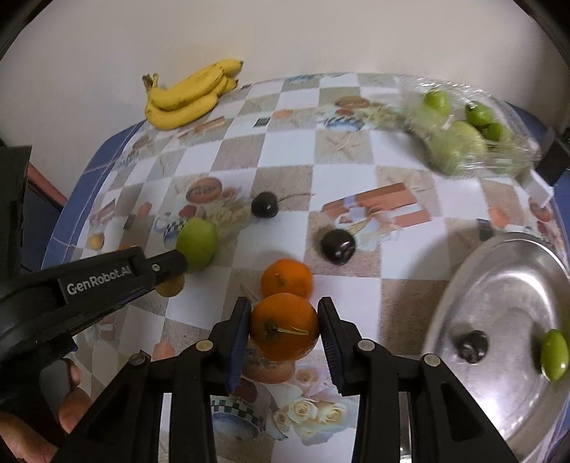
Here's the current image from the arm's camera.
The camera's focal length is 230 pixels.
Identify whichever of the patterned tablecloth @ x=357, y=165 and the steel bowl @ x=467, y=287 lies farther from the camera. The patterned tablecloth
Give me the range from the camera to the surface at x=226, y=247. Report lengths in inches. 8.5 inches
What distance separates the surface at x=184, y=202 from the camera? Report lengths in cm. 26.3 centimetres
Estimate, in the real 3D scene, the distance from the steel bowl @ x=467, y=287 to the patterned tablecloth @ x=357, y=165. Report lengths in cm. 16.2 centimetres
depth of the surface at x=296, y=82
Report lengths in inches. 13.6 inches
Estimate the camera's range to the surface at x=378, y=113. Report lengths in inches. 10.3 inches
